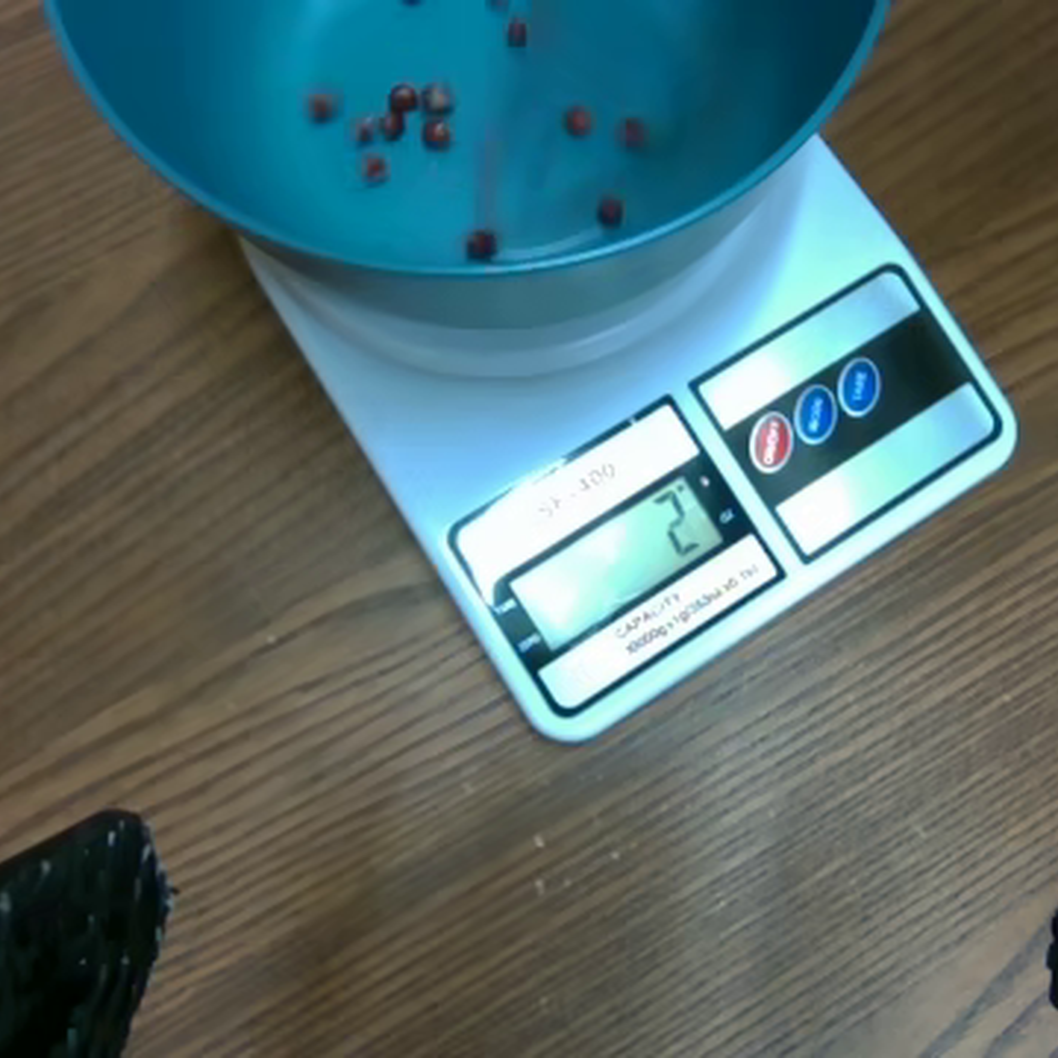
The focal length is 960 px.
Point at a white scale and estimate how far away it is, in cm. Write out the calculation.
Position in the image: (642, 489)
Opposite edges: (399, 507), (875, 209)
Span in the image = √((875 − 399)² + (507 − 209)²) = 562 px
Actual span ≈ 15.0 cm
Depth = focal length × actual span ÷ span in the image = 960 × 15.0 ÷ 562 = 25.6 cm
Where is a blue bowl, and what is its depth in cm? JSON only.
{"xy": [727, 72], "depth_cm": 24.2}
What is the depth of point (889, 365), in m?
0.253
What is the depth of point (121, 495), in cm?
25.8
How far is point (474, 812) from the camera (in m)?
0.243
